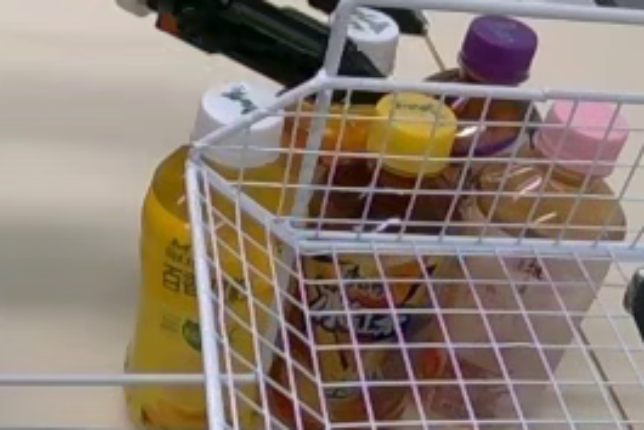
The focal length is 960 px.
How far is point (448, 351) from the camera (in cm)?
36.1
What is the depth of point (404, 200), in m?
0.34
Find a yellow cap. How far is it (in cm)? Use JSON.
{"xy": [416, 127], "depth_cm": 32.5}
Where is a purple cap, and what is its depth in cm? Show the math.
Position in the image: (496, 54)
Edges: (466, 41), (534, 60)
Size in pixels = sqrt((534 - 466)**2 + (60 - 41)**2) = 71 px
Physical size ~ 2.9 cm
Depth = focal length * physical size / size in pixels = 960 * 2.9 / 71 = 39.2 cm
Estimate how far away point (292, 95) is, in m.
0.25
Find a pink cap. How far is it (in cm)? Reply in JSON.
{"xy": [584, 134], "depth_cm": 34.0}
